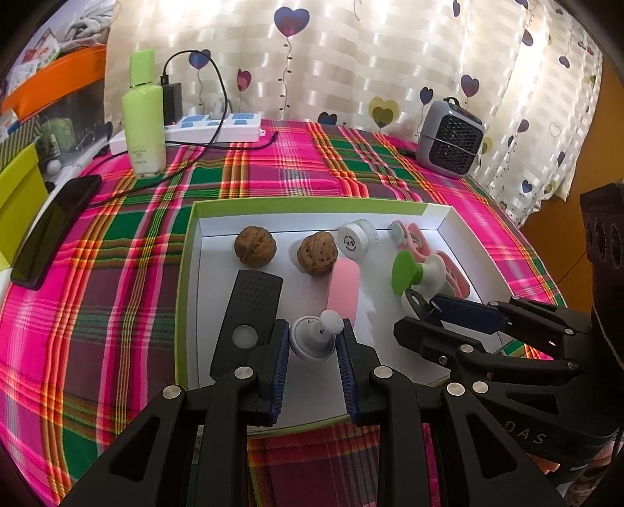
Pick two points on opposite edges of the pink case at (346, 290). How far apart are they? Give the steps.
True size ≈ 1.9 cm
Edge pixels: (327, 289), (358, 292)
Size in the image = √((358 - 327)² + (292 - 289)²) = 31 px
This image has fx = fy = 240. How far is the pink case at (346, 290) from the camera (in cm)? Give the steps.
Distance = focal length × true size / size in the image = 240 × 1.9 / 31 = 14.7 cm
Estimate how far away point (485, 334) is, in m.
0.159
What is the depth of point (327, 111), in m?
0.407
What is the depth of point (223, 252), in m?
0.167
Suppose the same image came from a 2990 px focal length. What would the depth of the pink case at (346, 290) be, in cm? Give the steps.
Distance = focal length × true size / size in the image = 2990 × 1.9 / 31 = 183.3 cm
